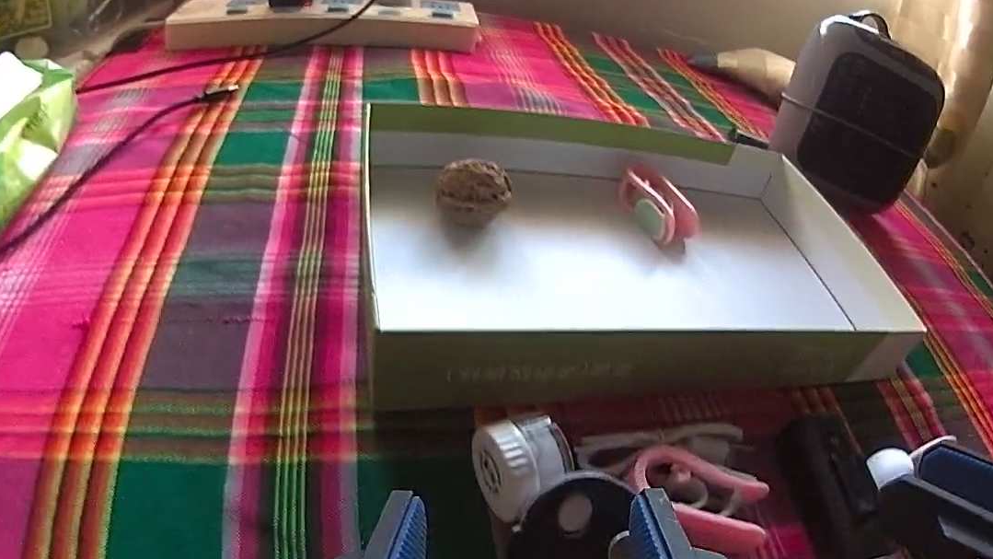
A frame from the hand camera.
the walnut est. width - 1.2 inches
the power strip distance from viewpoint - 13.1 inches
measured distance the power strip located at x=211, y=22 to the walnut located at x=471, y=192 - 12.3 inches
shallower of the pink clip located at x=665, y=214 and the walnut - the walnut
